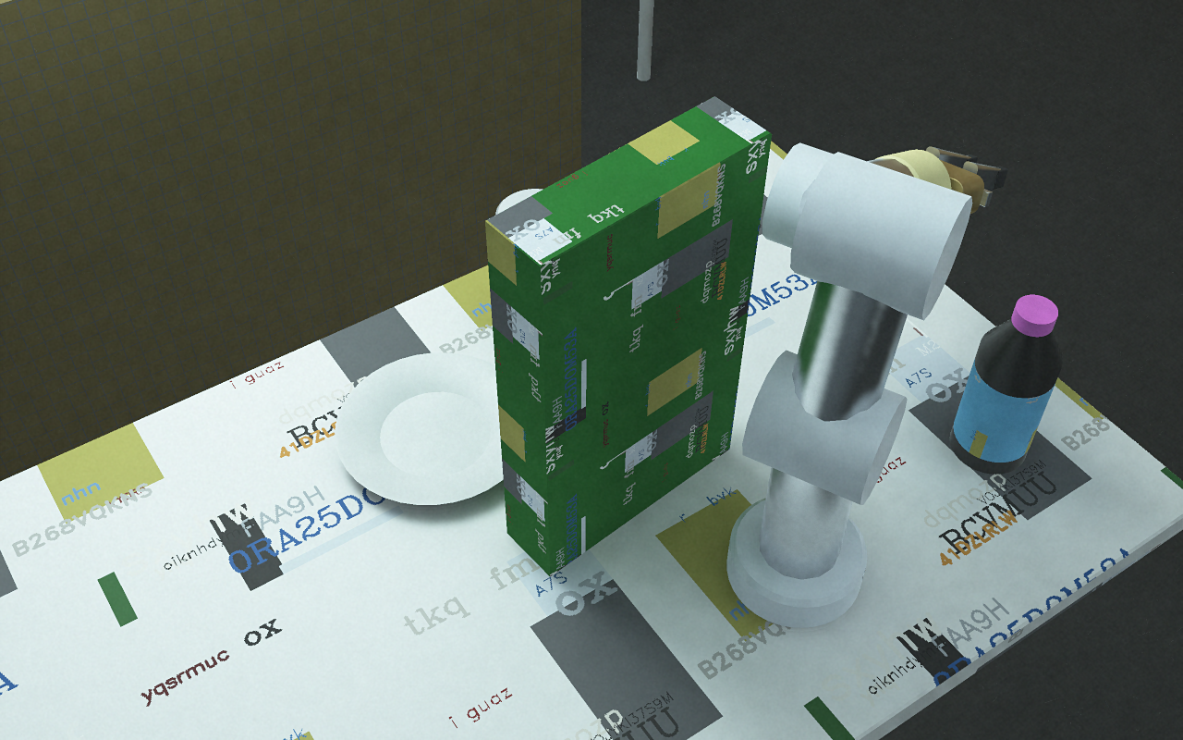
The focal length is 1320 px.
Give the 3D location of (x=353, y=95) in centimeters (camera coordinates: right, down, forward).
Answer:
(-26.1, -30.1, 145.2)

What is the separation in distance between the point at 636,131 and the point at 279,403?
164.8 centimetres

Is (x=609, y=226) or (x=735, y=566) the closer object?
(x=609, y=226)

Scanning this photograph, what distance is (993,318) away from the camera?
7.482 ft

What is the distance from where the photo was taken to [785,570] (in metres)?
0.93

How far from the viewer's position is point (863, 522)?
1013 millimetres

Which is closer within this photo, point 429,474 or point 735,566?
point 735,566

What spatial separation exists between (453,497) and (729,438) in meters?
0.22

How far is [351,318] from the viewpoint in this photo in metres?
1.67

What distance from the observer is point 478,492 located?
1011 millimetres

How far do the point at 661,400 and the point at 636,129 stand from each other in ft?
5.79

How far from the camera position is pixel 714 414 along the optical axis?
3.294 feet

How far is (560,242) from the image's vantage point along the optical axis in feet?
2.48

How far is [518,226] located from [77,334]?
33.59 inches

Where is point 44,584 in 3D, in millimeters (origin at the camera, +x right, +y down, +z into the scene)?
(-401, 157, 971)

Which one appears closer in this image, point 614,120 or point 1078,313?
point 1078,313

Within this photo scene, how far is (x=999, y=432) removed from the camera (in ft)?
3.31

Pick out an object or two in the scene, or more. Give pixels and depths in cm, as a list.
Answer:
- box [623, 326]: 84.1 cm
